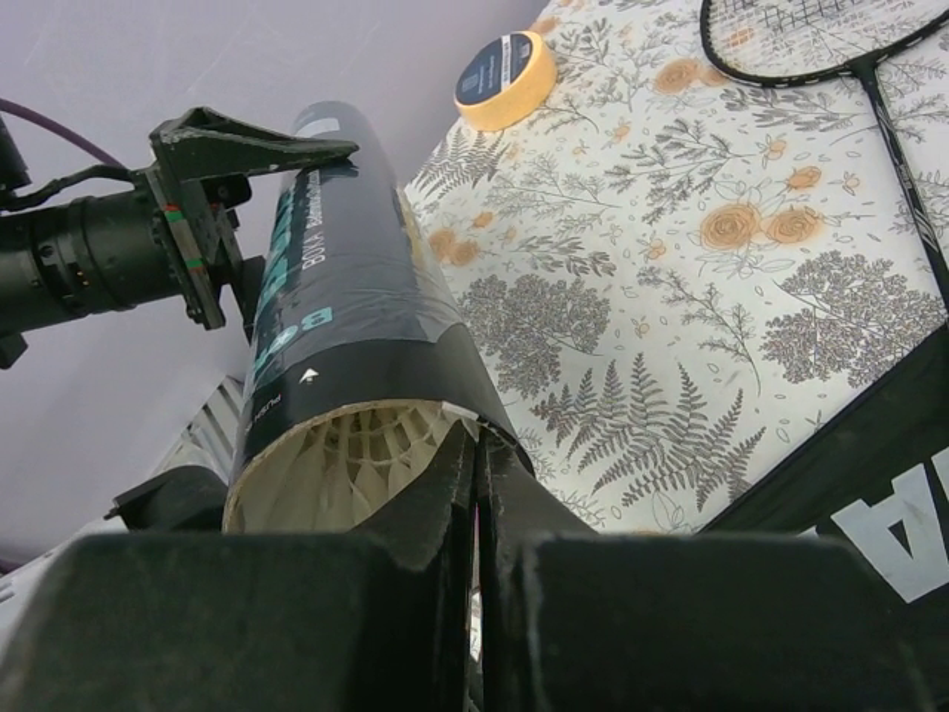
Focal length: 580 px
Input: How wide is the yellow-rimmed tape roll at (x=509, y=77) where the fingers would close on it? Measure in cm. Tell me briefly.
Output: Maybe 10.3 cm.
